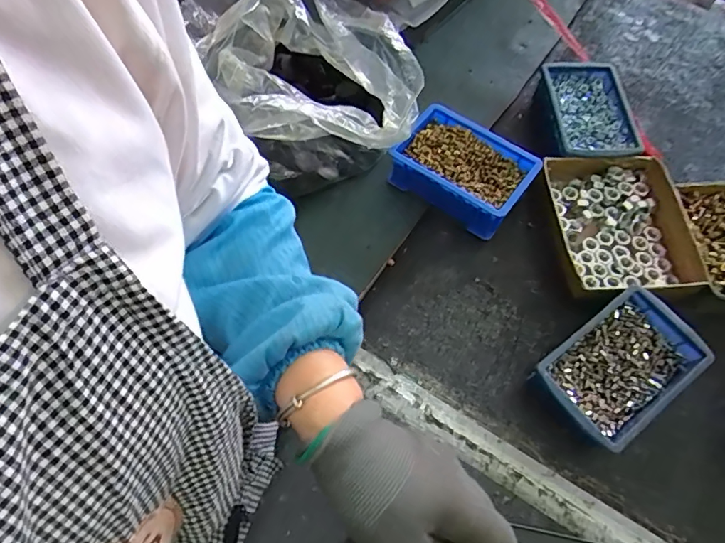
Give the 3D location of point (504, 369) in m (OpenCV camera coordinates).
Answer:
(0.144, 0.099, 0.480)

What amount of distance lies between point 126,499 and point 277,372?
12.0 centimetres

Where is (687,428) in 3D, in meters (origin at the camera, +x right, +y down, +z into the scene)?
(0.318, 0.154, 0.466)

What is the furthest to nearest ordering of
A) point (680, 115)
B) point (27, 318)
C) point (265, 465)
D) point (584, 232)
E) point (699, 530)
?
point (680, 115), point (584, 232), point (699, 530), point (265, 465), point (27, 318)

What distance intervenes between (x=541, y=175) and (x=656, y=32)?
1.251 ft

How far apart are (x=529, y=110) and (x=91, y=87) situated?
1.836 ft

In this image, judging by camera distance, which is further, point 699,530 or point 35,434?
point 699,530

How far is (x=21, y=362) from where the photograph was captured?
5.69 inches

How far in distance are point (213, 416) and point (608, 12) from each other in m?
0.791

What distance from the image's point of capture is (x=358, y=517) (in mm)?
266

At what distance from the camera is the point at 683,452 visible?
0.457m

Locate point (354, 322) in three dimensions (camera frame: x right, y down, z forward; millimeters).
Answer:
(-5, 34, 317)

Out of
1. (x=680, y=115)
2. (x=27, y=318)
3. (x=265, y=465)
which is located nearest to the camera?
(x=27, y=318)

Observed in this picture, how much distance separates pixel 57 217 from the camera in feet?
0.495

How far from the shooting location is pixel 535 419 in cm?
46.3

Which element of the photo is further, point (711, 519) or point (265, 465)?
point (711, 519)

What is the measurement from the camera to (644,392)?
0.441 metres

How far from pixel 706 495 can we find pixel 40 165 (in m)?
0.566

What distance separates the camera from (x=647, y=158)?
551 mm

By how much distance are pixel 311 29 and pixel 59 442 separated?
495 mm

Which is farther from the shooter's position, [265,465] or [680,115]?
[680,115]

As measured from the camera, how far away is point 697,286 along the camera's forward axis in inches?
19.22

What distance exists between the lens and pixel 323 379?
29.4 centimetres
